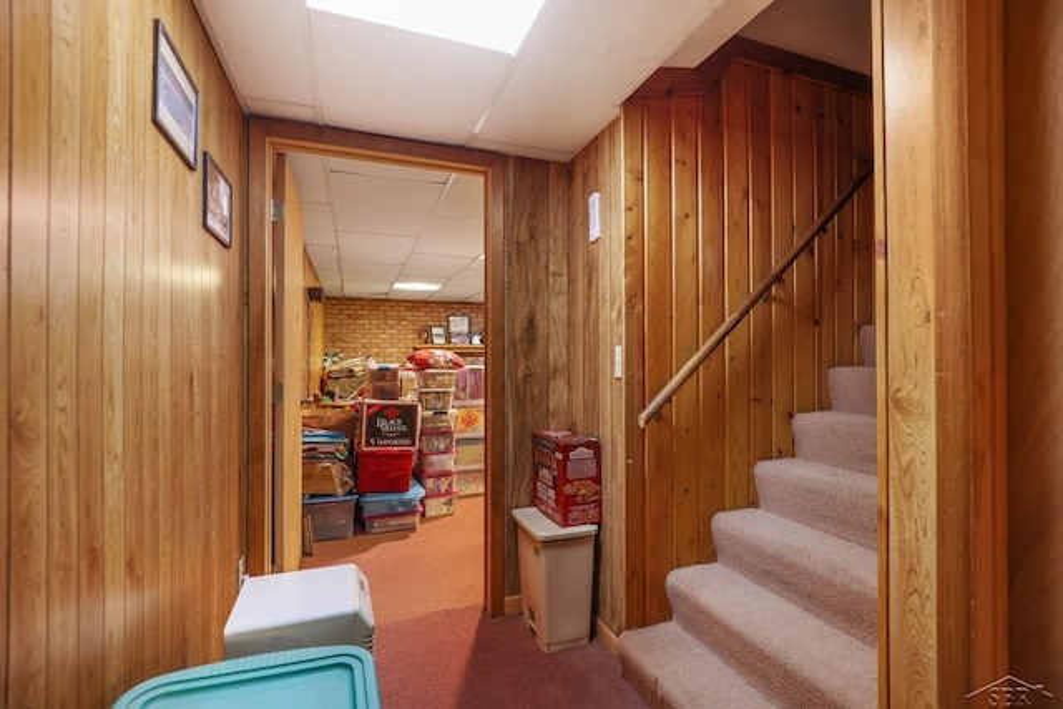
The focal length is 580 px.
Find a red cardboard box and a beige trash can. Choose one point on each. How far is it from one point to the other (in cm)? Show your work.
Red cardboard box: at (567, 477), depth ≈ 236.4 cm
Beige trash can: at (555, 578), depth ≈ 233.6 cm
Offset in the image plane ≈ 40.8 cm
Depth offset = 236.4 − 233.6 = 2.8 cm
Distance = √(offset in the image plane² + depth offset²) = √(40.8² + 2.8²) = 40.9 cm
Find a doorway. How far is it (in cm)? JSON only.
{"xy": [263, 326], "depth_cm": 227.5}
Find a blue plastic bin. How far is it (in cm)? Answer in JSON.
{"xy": [392, 502], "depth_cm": 386.0}
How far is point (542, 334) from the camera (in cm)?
269.2
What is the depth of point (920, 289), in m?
1.228
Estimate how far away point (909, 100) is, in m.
1.247
